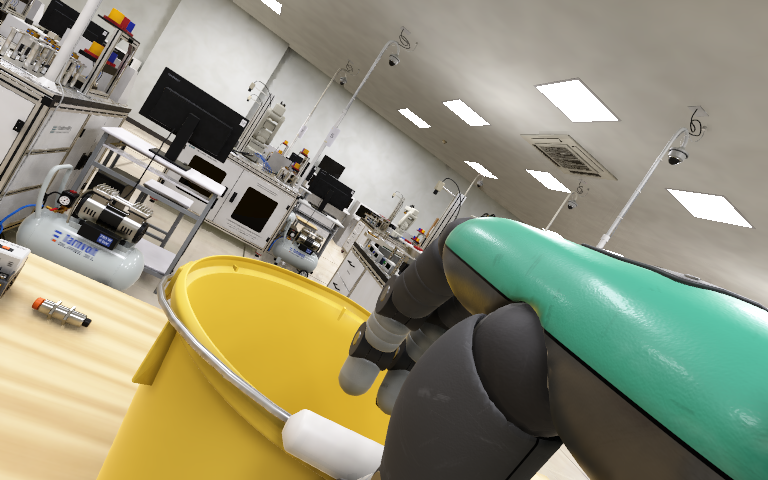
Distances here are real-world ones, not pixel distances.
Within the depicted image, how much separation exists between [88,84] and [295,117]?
7007 mm

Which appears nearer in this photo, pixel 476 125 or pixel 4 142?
pixel 4 142

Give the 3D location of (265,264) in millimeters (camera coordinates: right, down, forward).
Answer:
(-115, 24, 404)

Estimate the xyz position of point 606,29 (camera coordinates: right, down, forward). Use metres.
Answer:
(1.473, -1.393, 2.747)

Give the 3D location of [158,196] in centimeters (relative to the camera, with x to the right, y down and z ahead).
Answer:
(-132.5, -25.6, 243.8)

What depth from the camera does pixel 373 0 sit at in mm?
4370

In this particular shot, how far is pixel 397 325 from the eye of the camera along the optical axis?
20.2cm

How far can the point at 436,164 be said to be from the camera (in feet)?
33.091

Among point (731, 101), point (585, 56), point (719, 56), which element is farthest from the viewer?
point (585, 56)

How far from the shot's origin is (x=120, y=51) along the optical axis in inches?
292.63

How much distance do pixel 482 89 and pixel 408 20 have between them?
3.770 feet

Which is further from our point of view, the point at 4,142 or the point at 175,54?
the point at 175,54

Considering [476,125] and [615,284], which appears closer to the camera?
[615,284]

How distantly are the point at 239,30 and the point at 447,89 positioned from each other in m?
4.922

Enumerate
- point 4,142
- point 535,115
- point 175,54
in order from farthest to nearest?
point 175,54 → point 535,115 → point 4,142

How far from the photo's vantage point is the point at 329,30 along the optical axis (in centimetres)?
610.9

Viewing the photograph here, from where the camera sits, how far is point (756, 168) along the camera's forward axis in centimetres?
315.6

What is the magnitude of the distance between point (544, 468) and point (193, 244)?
3838 mm

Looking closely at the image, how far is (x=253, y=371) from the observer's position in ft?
1.414

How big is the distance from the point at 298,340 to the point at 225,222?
4.295 m

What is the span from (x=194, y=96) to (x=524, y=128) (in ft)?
12.989

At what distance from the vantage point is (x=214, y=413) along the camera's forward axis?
0.681 feet

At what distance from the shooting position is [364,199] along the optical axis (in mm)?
9799
